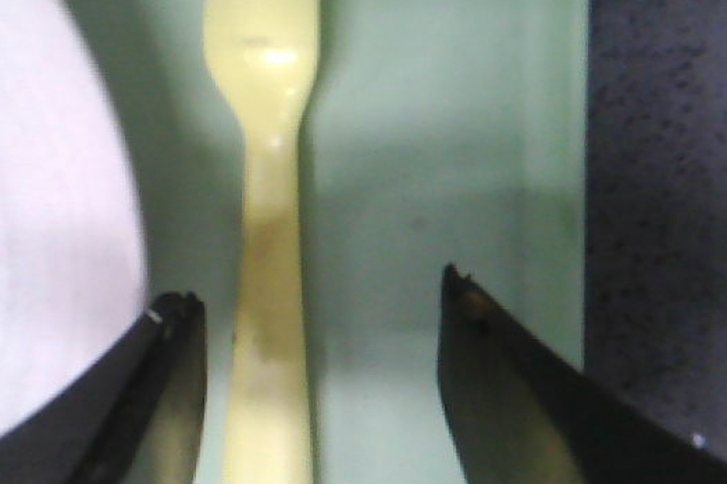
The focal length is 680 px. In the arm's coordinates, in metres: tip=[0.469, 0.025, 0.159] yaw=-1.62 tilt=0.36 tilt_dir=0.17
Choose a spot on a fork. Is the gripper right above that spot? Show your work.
Fork: pixel (262, 0)
Going straight down, the gripper lands at: (335, 291)
Gap right in the picture ≈ -0.014 m
Gap up in the picture ≈ 0.064 m
Picture right, in the arm's axes = (cos(yaw), sin(yaw)) = (cos(-1.62), sin(-1.62)) = (-0.049, -0.999)
Picture up, in the arm's axes = (-sin(yaw), cos(yaw)) = (0.999, -0.049)
Move = gap right × picture right + gap up × picture up = -0.014 × (-0.049, -0.999) + 0.064 × (0.999, -0.049) = (0.065, 0.011) m
Target = tip + move = (0.469, 0.025) + (0.065, 0.011) = (0.534, 0.036) m
Distance to move = √(0.065² + 0.011²) = 0.066 m
Lined up (within 0.02 m)? 0.066 ≥ 0.02, so no
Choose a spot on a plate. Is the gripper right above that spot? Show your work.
Plate: pixel (6, 280)
Going straight down, the gripper lands at: (335, 291)
Gap right in the picture ≈ -0.076 m
Gap up in the picture ≈ 0.004 m
Picture right, in the arm's axes = (cos(yaw), sin(yaw)) = (cos(-1.62), sin(-1.62)) = (-0.049, -0.999)
Picture up, in the arm's axes = (-sin(yaw), cos(yaw)) = (0.999, -0.049)
Move = gap right × picture right + gap up × picture up = -0.076 × (-0.049, -0.999) + 0.004 × (0.999, -0.049) = (0.008, 0.076) m
Target = tip + move = (0.469, 0.025) + (0.008, 0.076) = (0.477, 0.101) m
Distance to move = √(0.008² + 0.076²) = 0.076 m
Lined up (within 0.02 m)? 0.076 ≥ 0.02, so no
